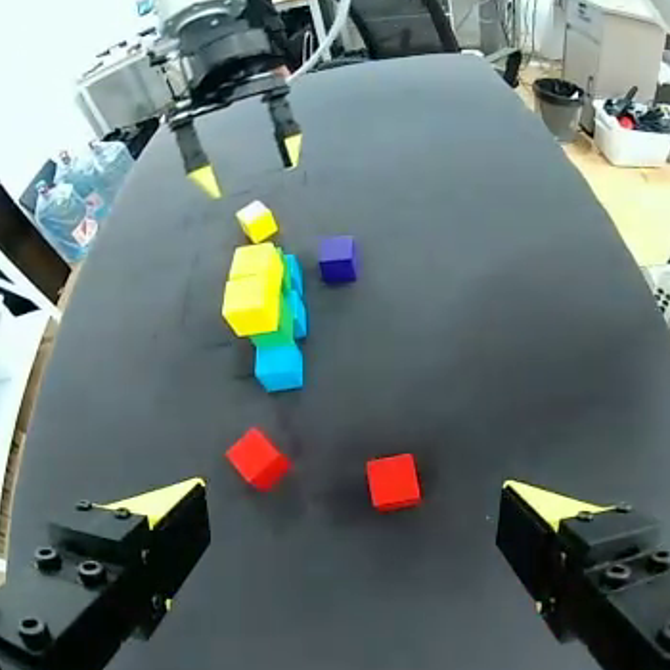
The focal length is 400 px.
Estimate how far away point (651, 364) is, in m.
0.273
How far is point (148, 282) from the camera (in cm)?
43.4
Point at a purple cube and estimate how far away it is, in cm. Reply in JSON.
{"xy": [339, 268], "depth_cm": 36.0}
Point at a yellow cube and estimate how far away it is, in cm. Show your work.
Location: (249, 297)
Edges: (251, 274), (251, 334)
Size in the image = 334 − 274 = 60 px
True size ≈ 4.1 cm
Depth = focal length × true size / size in the image = 400 × 4.1 / 60 = 27.3 cm
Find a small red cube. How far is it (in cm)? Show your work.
Location: (391, 475)
Edges: (371, 486), (418, 478)
Size in the image = √((418 − 371)² + (486 − 478)²) = 48 px
True size ≈ 3.0 cm
Depth = focal length × true size / size in the image = 400 × 3.0 / 48 = 25.0 cm
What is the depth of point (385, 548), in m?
0.247
